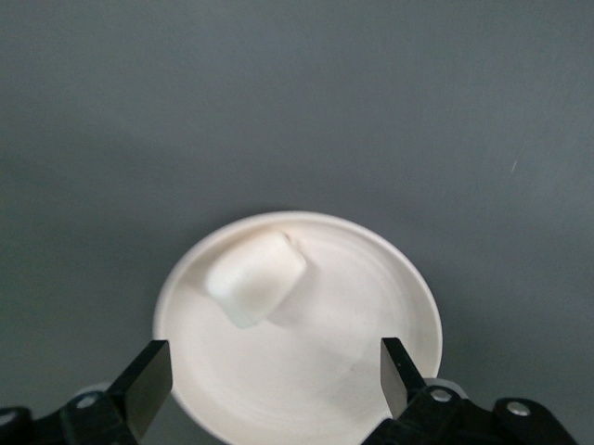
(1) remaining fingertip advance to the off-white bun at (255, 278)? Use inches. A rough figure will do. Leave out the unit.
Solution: 3
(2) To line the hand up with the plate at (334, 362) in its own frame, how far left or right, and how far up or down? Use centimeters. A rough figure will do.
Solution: 4 right, 5 down
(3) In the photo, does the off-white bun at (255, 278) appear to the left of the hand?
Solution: Yes
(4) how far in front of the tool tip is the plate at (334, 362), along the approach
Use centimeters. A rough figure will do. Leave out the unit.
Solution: 10
